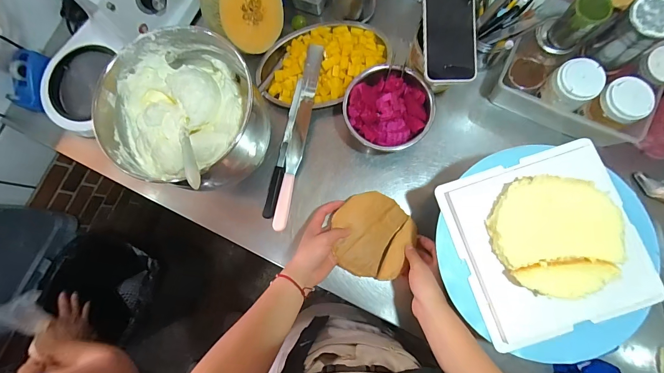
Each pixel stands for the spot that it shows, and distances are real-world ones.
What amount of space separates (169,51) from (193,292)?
3.671 feet

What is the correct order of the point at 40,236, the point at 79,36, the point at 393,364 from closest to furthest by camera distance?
the point at 393,364 < the point at 79,36 < the point at 40,236

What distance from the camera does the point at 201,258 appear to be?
1.37 metres

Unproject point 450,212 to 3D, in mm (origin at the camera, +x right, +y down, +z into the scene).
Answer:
(172, 38, 477)

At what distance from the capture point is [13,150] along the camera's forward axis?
2.571 ft

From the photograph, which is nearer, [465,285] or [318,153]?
[465,285]

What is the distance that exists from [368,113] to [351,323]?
40.1 centimetres

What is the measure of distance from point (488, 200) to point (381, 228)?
0.610 feet

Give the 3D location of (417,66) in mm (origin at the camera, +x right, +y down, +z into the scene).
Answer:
(154, -216, 592)

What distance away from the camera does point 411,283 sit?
50.9 centimetres

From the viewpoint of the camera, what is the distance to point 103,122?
48.0cm

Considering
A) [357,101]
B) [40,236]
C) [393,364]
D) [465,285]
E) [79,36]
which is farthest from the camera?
[40,236]

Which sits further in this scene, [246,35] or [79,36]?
[79,36]

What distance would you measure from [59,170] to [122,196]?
0.26 m

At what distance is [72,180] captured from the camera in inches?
37.96

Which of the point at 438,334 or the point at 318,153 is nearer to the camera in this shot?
the point at 438,334

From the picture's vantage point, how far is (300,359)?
1.467 ft

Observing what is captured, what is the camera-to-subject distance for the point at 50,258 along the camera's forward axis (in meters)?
0.99

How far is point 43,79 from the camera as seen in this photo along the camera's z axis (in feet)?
2.25

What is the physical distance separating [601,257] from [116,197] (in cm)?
130.5

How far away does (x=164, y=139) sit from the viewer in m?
0.52

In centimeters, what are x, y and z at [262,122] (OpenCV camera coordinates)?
(-11.1, -10.1, 52.0)

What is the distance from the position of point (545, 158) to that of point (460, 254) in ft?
0.61
